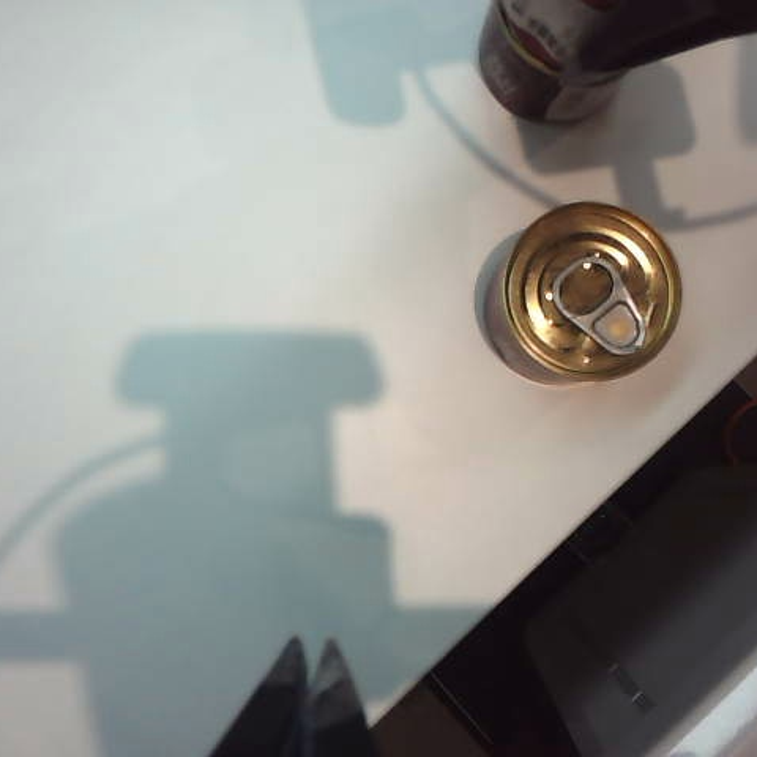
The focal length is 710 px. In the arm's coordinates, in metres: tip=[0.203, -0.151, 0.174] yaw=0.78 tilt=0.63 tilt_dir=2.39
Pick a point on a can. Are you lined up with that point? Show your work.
Can: at (582, 298)
Going straight down, the gripper lands at: (361, 544)
Error right in the picture ≈ 0.067 m
Error up in the picture ≈ 0.079 m
Picture right, in the arm's axes = (cos(yaw), sin(yaw)) = (cos(0.78), sin(0.78)) = (0.711, 0.703)
Picture up, in the arm's axes = (-sin(yaw), cos(yaw)) = (-0.703, 0.711)
Move = error right * picture right + error up * picture up = 0.067 * (0.711, 0.703) + 0.079 * (-0.703, 0.711) = (-0.008, 0.103) m
New position = tip + move = (0.203, -0.151) + (-0.008, 0.103) = (0.195, -0.048) m
Length of the move = sqrt((-0.008)^2 + 0.103^2) = 0.103 m
Lined up (within 0.02 m)? 0.103 >= 0.02, so no
